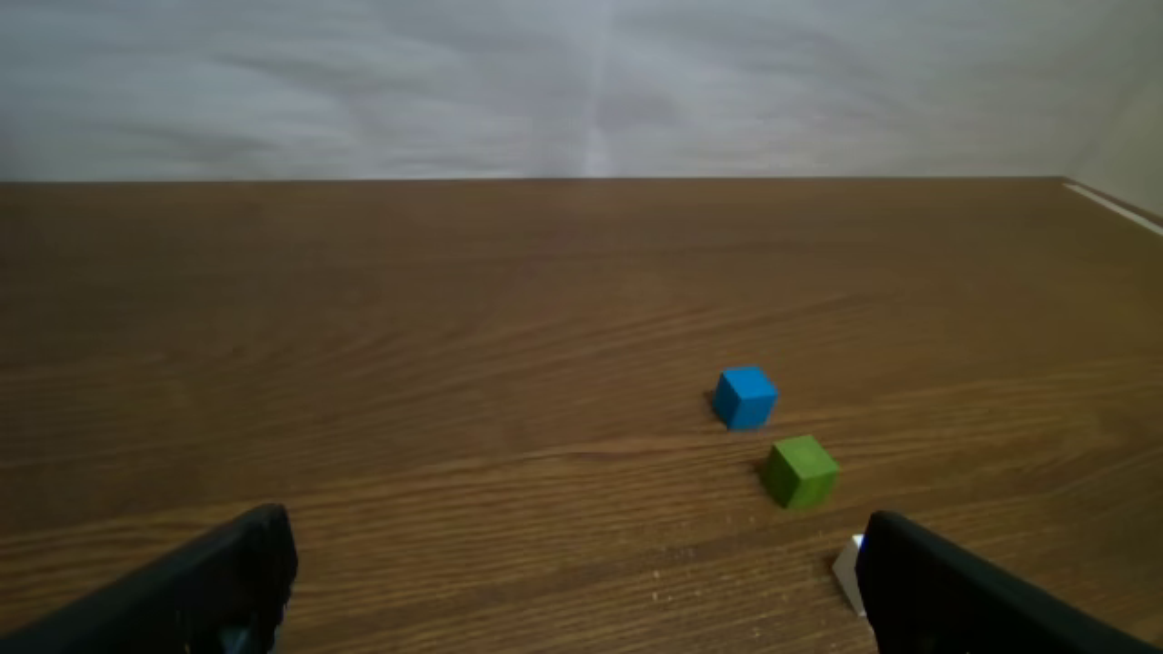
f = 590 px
The real-world width of the green cube is close to 41 millimetres.
From the viewpoint of this photo, the green cube is 310 millimetres away.
